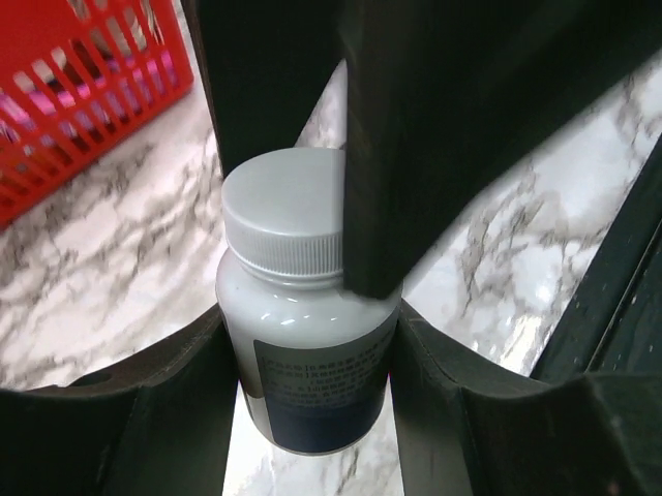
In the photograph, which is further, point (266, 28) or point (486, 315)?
point (486, 315)

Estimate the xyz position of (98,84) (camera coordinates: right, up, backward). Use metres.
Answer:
(-0.188, 0.135, -0.320)

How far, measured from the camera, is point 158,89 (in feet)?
1.217

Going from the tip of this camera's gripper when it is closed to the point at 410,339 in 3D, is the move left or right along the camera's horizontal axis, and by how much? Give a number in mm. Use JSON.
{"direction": "right", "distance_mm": 25}

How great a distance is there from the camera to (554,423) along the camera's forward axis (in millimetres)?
41

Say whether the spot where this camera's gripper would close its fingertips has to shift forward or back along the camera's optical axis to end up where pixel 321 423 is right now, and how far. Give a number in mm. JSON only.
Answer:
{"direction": "back", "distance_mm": 35}

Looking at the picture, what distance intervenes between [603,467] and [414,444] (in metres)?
0.067

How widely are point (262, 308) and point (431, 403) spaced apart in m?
0.041

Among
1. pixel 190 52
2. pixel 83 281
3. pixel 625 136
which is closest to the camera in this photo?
pixel 83 281

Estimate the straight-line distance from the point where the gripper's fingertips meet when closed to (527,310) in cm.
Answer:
22.1

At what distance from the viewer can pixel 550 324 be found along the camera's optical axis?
302 millimetres

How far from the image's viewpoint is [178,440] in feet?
0.271

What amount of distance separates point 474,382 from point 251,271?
0.165 ft

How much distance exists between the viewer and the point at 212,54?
84 millimetres

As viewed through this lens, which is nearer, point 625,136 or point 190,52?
point 625,136

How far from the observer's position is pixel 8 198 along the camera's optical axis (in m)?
0.336

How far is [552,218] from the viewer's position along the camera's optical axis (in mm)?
335

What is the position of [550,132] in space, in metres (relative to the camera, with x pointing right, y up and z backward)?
(0.038, 0.021, -0.071)

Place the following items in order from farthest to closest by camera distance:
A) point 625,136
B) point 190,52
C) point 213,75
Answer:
point 190,52
point 625,136
point 213,75

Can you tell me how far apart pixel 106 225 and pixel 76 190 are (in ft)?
0.170

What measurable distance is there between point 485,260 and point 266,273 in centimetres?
27.3

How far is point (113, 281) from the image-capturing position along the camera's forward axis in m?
0.331

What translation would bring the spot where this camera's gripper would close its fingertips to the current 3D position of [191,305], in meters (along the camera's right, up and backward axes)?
(-0.106, -0.023, -0.172)

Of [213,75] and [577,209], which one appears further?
[577,209]

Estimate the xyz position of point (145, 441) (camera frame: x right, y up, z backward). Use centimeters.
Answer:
(-3.2, -3.2, -6.9)

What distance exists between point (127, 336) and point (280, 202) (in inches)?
11.10

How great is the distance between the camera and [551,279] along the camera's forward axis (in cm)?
31.5
